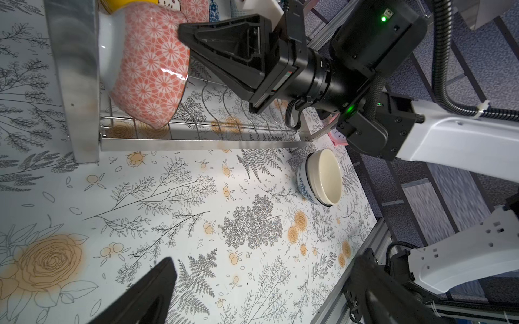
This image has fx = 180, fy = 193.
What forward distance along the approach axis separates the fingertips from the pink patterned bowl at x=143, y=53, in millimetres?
108
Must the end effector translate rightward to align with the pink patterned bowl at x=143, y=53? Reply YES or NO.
NO
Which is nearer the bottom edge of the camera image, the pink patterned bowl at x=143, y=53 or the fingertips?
the fingertips
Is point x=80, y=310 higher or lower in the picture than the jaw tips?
lower
